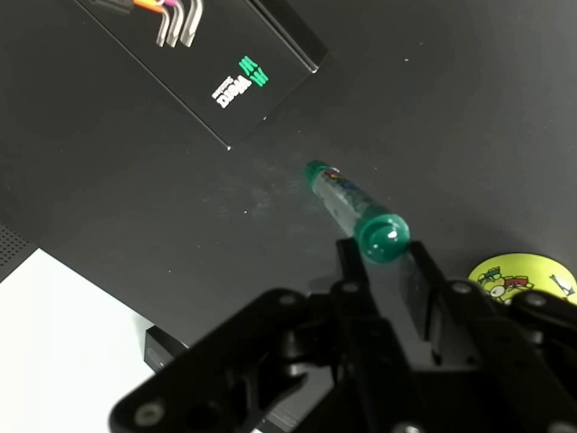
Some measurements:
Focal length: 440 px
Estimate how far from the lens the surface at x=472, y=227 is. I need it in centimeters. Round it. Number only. 34
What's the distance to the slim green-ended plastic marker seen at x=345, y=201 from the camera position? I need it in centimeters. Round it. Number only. 20
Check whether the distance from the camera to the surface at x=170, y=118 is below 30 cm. no
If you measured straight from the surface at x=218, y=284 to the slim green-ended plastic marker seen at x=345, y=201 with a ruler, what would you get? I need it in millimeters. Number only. 334
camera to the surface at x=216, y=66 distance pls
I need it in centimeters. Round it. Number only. 29
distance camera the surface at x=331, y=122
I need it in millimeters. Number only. 330
